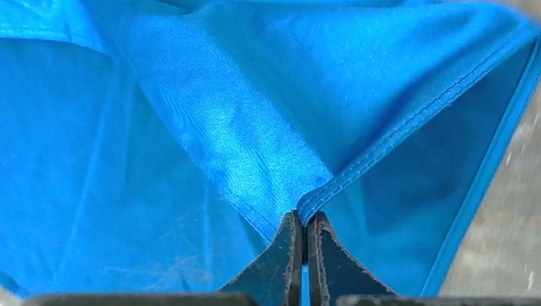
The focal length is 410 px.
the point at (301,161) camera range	18.2 centimetres
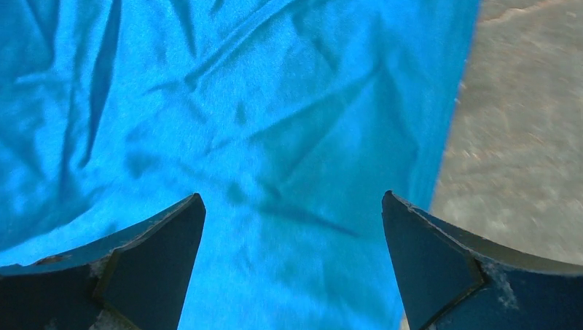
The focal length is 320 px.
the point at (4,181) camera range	21.7 centimetres
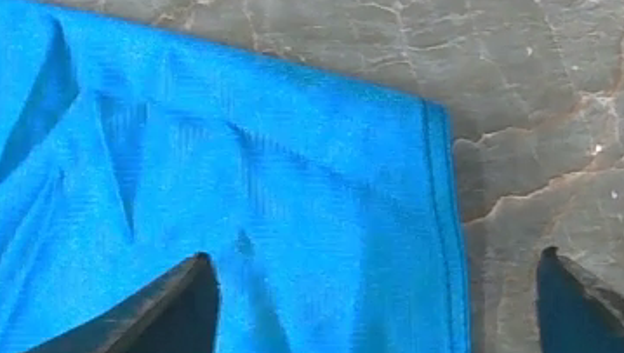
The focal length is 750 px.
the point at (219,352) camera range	22.7 centimetres
